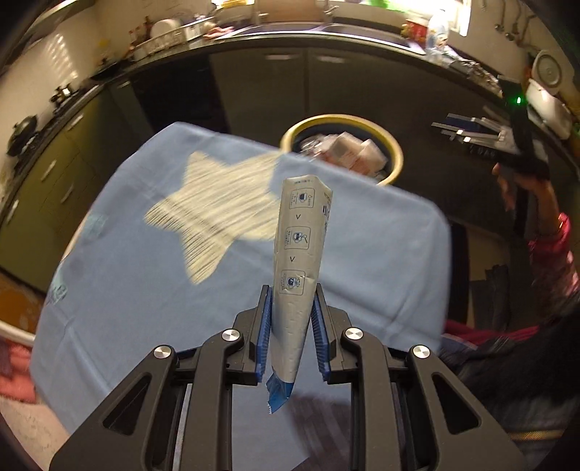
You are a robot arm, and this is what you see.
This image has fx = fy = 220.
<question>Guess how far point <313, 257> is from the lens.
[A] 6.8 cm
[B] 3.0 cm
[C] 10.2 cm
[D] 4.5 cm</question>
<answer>[C]</answer>
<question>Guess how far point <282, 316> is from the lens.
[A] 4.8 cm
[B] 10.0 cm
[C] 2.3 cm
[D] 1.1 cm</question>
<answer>[B]</answer>
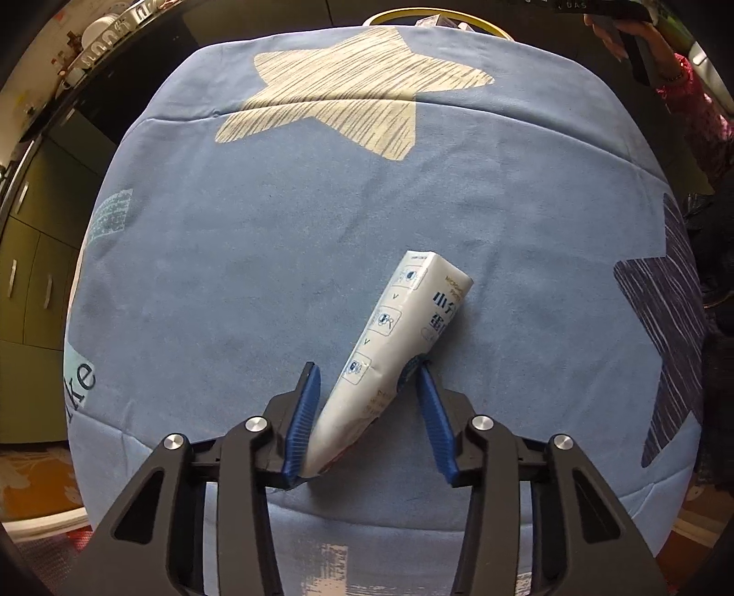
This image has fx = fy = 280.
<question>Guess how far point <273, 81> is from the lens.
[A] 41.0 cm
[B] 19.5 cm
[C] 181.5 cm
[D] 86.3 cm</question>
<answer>[B]</answer>
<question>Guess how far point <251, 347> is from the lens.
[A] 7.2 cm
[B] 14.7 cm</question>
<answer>[B]</answer>
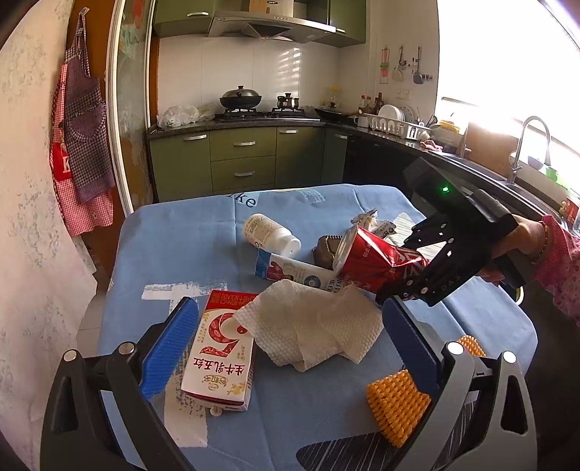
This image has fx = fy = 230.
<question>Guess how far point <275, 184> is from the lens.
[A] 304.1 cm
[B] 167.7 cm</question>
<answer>[B]</answer>
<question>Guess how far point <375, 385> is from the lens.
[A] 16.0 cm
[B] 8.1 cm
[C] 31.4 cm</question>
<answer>[A]</answer>
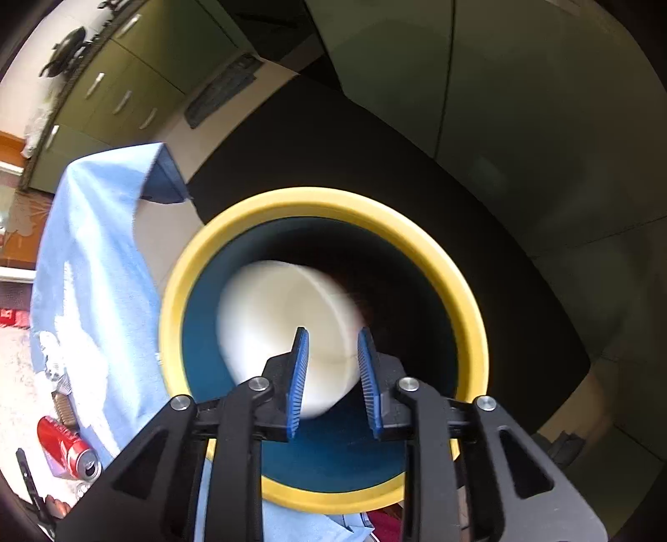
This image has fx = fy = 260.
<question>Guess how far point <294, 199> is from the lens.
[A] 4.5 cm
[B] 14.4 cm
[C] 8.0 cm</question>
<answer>[B]</answer>
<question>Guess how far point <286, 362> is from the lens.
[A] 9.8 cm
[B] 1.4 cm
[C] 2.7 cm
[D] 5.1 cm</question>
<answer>[A]</answer>
